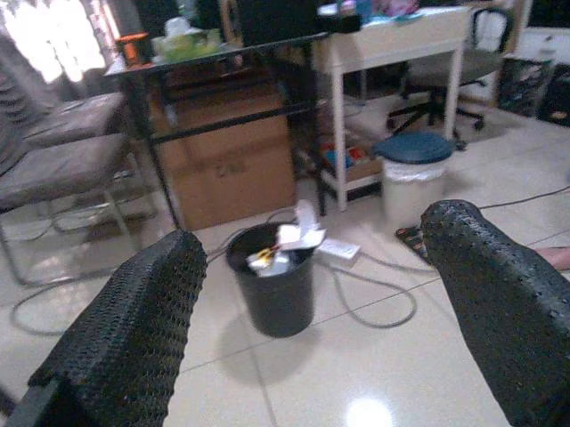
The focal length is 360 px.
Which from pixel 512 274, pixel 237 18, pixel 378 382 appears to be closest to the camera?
pixel 512 274

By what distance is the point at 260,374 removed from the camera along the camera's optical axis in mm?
955

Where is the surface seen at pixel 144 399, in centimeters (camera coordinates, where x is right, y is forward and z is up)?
(-2.6, 6.6, -3.4)

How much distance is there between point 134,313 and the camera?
6.4cm

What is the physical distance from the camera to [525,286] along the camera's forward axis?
0.061 m

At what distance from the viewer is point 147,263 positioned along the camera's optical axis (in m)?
0.075

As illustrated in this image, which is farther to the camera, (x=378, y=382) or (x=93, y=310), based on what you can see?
(x=378, y=382)

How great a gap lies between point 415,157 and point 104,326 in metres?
1.267

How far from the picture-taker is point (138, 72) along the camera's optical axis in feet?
3.466

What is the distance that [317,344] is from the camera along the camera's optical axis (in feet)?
3.300

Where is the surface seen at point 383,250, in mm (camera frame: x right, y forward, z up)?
(344, 1304, -133)

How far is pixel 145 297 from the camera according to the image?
2.67 inches

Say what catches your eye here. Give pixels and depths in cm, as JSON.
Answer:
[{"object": "black desk", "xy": [215, 57], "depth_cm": 110.8}]

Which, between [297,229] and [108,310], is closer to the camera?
[108,310]

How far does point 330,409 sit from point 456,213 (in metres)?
0.904

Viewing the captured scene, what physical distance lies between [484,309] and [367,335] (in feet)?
3.303

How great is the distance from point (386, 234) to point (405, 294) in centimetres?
30.9

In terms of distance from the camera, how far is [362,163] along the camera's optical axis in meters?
1.548
